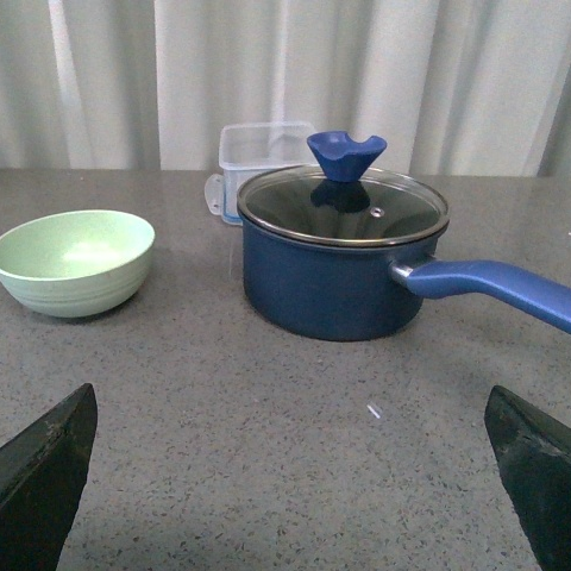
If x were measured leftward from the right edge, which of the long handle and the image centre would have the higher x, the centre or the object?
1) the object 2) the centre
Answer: 2) the centre
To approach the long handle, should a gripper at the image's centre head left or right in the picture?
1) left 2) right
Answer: 2) right
